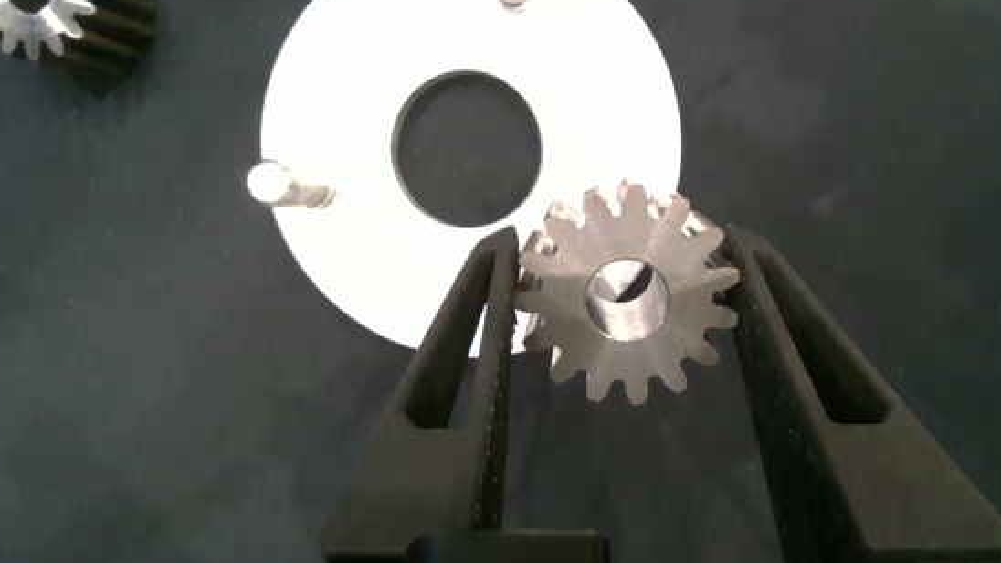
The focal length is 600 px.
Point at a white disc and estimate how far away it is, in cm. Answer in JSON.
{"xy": [406, 24], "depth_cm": 19.6}
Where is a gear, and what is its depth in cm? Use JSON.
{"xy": [581, 289], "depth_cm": 11.0}
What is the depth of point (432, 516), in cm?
6.6
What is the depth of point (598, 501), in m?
0.214
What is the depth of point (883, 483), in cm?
6.8
